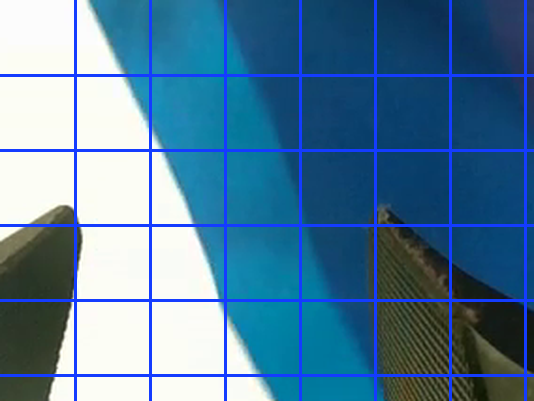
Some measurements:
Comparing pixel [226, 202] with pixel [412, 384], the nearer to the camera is pixel [412, 384].
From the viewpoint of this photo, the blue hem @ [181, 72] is 0.221 meters away.
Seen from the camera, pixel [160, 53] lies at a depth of 0.219 meters.
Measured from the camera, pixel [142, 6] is 0.213 meters away.
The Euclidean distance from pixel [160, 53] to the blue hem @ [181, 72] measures 0.008 meters.
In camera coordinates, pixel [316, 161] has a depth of 0.231 meters.
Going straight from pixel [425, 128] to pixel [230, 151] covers 0.061 meters.
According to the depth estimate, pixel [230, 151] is 0.232 meters from the camera.
